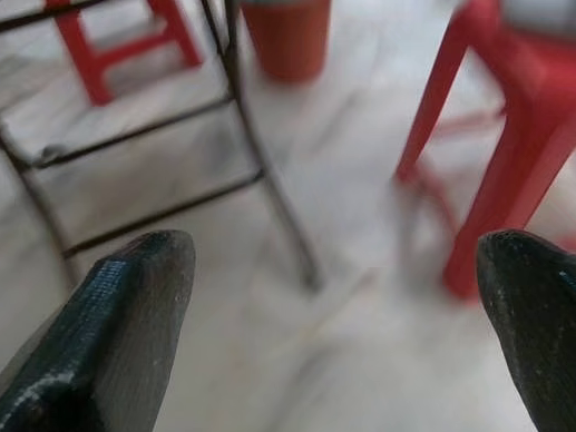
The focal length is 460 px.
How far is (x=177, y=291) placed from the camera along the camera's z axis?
93 mm

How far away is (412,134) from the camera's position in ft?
2.89

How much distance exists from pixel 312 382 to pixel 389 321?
17.9cm

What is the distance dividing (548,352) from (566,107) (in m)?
0.55

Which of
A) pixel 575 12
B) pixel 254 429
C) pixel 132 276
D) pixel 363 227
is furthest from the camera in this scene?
pixel 363 227

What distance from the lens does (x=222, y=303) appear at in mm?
873

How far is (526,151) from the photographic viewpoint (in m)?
0.57

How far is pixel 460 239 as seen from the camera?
76.7 cm

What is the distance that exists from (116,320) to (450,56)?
76.2cm

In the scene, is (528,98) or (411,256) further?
(411,256)

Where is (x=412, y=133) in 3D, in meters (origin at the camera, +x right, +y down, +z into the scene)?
(0.247, -0.164, 0.880)

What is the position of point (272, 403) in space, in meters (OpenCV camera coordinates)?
(-0.027, 0.328, 0.785)

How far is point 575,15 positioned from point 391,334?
56.7 centimetres

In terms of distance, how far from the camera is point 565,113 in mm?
519

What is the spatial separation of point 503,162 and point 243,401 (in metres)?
0.58

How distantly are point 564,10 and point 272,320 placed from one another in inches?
25.93

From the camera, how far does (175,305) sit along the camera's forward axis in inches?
3.60

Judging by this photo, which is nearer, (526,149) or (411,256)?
(526,149)

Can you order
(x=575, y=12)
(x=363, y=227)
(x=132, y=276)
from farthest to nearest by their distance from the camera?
(x=363, y=227) > (x=575, y=12) > (x=132, y=276)

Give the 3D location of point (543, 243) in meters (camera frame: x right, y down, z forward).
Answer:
(0.049, 0.005, 0.085)

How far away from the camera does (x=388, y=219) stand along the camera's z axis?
3.067 ft

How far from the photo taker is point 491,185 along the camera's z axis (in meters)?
0.65

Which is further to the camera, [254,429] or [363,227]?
[363,227]
